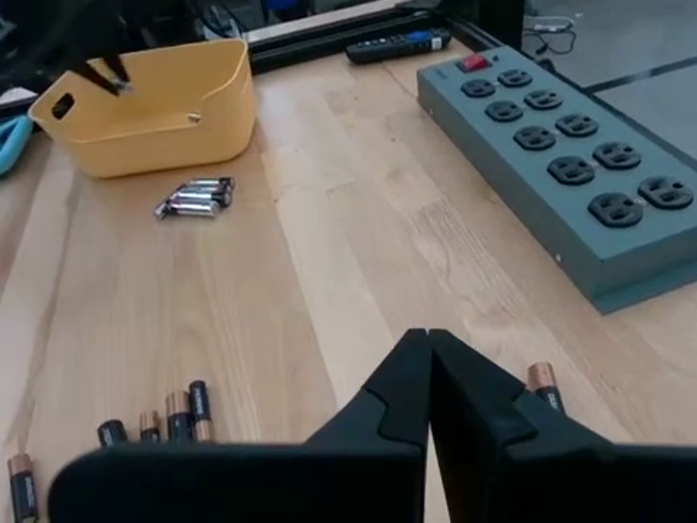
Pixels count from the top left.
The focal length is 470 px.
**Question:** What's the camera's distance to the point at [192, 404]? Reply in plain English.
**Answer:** The depth at the point at [192, 404] is 29.5 centimetres.

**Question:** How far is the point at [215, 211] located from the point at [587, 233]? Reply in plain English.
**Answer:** The segment joining the point at [215, 211] and the point at [587, 233] has a length of 30.9 centimetres.

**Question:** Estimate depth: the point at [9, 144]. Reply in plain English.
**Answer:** Seen from the camera, the point at [9, 144] lies at a depth of 55.2 centimetres.

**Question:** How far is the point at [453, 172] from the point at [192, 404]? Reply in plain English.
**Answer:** Taking depth into account, the point at [453, 172] and the point at [192, 404] are 28.3 centimetres apart.

